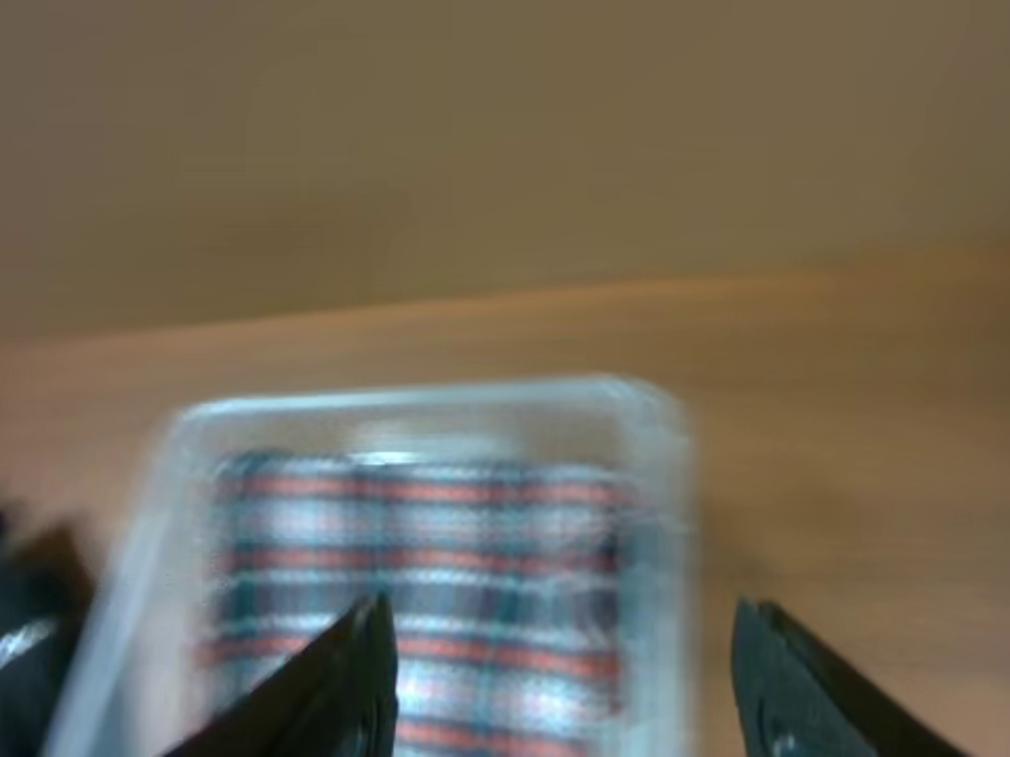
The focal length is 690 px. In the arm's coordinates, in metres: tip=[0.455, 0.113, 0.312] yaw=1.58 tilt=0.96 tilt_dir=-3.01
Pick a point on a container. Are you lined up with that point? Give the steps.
Container: at (602, 421)
Spot straight below the gripper: (686, 730)
Offset right in the picture ≈ -0.028 m
Offset up in the picture ≈ 0.136 m
Picture right, in the arm's axes = (cos(yaw), sin(yaw)) = (cos(1.58), sin(1.58)) = (-0.009, 1.000)
Picture up, in the arm's axes = (-sin(yaw), cos(yaw)) = (-1.000, -0.009)
Move = offset right × picture right + offset up × picture up = -0.028 × (-0.009, 1.000) + 0.136 × (-1.000, -0.009) = (-0.136, -0.029) m
Goal = tip + move = (0.455, 0.113) + (-0.136, -0.029) = (0.319, 0.084) m
Distance to move = √((-0.136)² + (-0.029)²) = 0.139 m
Lined up (within 0.02 m)? 0.139 ≥ 0.02, so no
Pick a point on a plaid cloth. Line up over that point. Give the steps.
Plaid cloth: at (482, 543)
Spot straight below the gripper: (686, 730)
Offset right in the picture ≈ -0.095 m
Offset up in the picture ≈ 0.084 m
Picture right, in the arm's axes = (cos(yaw), sin(yaw)) = (cos(1.58), sin(1.58)) = (-0.009, 1.000)
Picture up, in the arm's axes = (-sin(yaw), cos(yaw)) = (-1.000, -0.009)
Move = offset right × picture right + offset up × picture up = -0.095 × (-0.009, 1.000) + 0.084 × (-1.000, -0.009) = (-0.083, -0.096) m
Goal = tip + move = (0.455, 0.113) + (-0.083, -0.096) = (0.372, 0.017) m
Distance to move = √((-0.083)² + (-0.096)²) = 0.127 m
Lined up already (within 0.02 m)? 0.127 ≥ 0.02, so no
